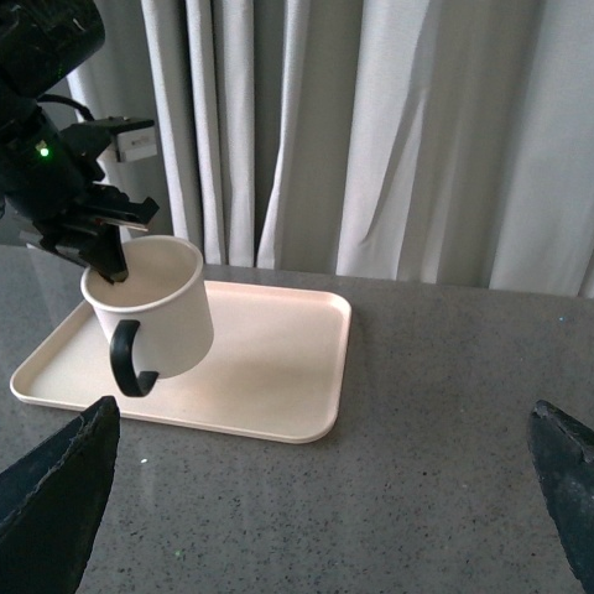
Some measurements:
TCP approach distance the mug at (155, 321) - 228 millimetres
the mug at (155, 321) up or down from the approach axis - Down
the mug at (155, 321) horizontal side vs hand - Left
